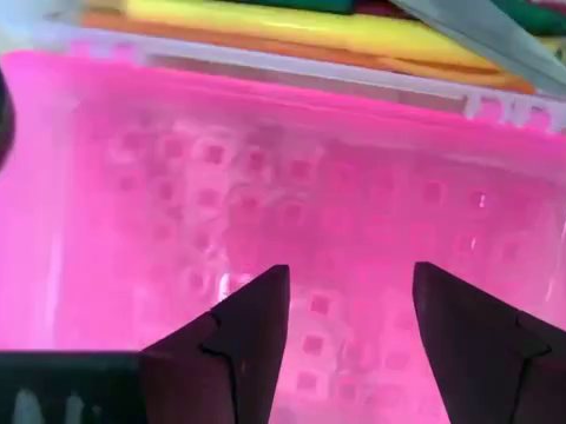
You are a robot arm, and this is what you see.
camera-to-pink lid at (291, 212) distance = 0.15 meters
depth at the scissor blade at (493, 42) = 0.12 meters
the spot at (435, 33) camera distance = 0.12 meters
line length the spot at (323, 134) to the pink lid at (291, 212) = 0.03 meters
